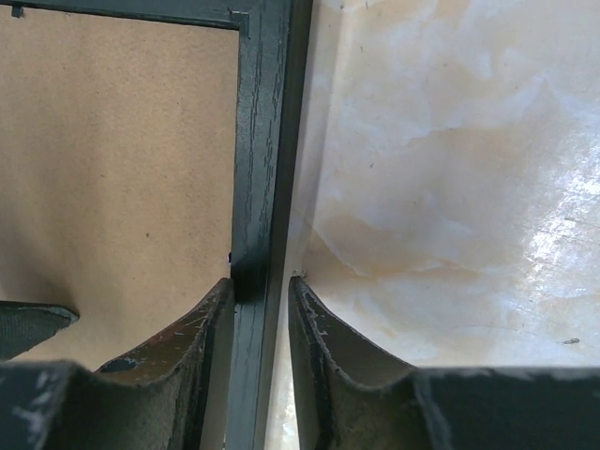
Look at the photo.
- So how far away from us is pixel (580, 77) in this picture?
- Depth: 96 millimeters.
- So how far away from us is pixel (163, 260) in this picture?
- Depth: 164 millimeters.
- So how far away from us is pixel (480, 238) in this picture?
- Depth: 119 millimeters.
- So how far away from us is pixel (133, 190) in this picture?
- Depth: 156 millimeters.
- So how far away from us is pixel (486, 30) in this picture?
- Depth: 99 millimeters.
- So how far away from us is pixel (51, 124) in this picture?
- Depth: 163 millimeters.
